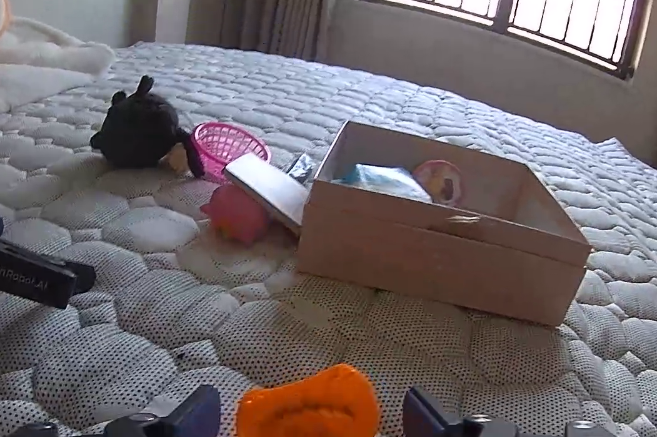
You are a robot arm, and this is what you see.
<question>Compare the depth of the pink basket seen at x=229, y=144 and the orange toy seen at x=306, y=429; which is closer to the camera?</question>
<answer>orange toy</answer>
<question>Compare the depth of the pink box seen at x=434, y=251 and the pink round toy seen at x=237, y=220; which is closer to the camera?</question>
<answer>pink box</answer>
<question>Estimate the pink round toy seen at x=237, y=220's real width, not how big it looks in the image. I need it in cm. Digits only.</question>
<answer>5.1</answer>
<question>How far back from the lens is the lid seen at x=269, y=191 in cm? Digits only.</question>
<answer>35.6</answer>
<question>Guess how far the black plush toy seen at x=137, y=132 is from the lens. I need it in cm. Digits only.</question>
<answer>40.3</answer>
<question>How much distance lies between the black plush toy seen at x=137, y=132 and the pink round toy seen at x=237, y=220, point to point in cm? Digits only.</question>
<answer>15.9</answer>
